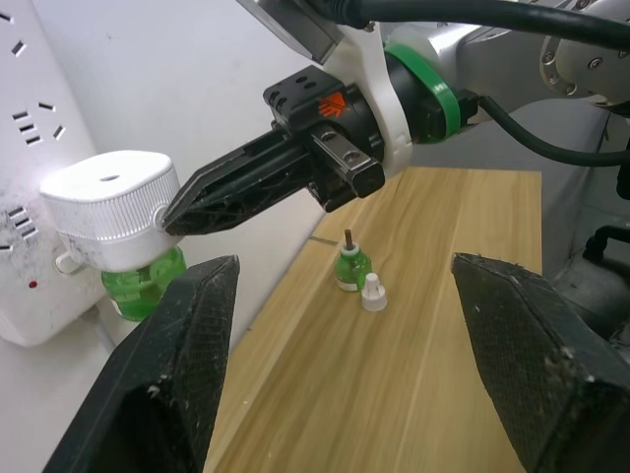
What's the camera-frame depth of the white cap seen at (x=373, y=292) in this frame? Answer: About 43.9 cm
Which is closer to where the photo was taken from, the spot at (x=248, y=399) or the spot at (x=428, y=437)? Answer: The spot at (x=428, y=437)
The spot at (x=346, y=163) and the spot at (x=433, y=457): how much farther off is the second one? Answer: About 16.0 cm
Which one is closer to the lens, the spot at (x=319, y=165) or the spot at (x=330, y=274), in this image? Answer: The spot at (x=319, y=165)
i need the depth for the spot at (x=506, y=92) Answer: About 19.2 cm
